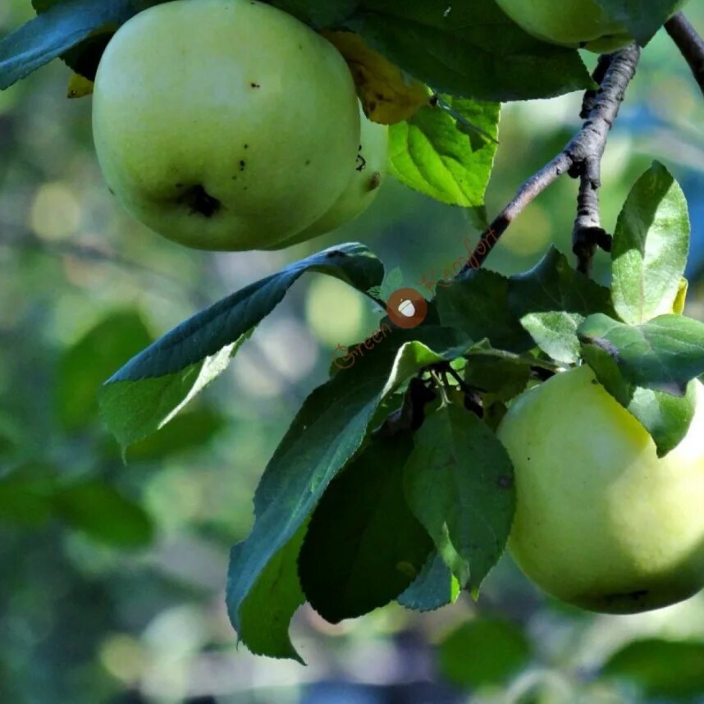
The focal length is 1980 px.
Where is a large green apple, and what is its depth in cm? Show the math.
Position in the image: (224, 123)
Edge pixels: (98, 74), (354, 172)
Size in the image = √((354 - 98)² + (172 - 74)²) = 274 px
Real size ≈ 6.9 cm
Distance = focal length × real size / size in the image = 1980 × 6.9 / 274 = 49.9 cm
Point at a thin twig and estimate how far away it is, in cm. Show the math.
Position in the image: (570, 152)
Edge pixels: (460, 275), (639, 50)
Size in the image = √((639 - 460)² + (275 - 50)²) = 288 px
Real size ≈ 8.8 cm
Distance = focal length × real size / size in the image = 1980 × 8.8 / 288 = 60.5 cm
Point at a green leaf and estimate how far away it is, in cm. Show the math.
Position in the image: (316, 464)
Edge pixels: (230, 616), (419, 331)
Size in the image = √((419 - 230)² + (616 - 331)²) = 342 px
Real size ≈ 8.7 cm
Distance = focal length × real size / size in the image = 1980 × 8.7 / 342 = 50.4 cm
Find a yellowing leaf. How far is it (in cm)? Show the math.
Position in the image: (380, 81)
Edge pixels: (332, 32), (412, 116)
Size in the image = √((412 - 332)² + (116 - 32)²) = 116 px
Real size ≈ 3.2 cm
Distance = focal length × real size / size in the image = 1980 × 3.2 / 116 = 54.6 cm
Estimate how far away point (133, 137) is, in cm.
49.9
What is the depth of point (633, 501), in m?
0.501
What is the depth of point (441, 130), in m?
0.617
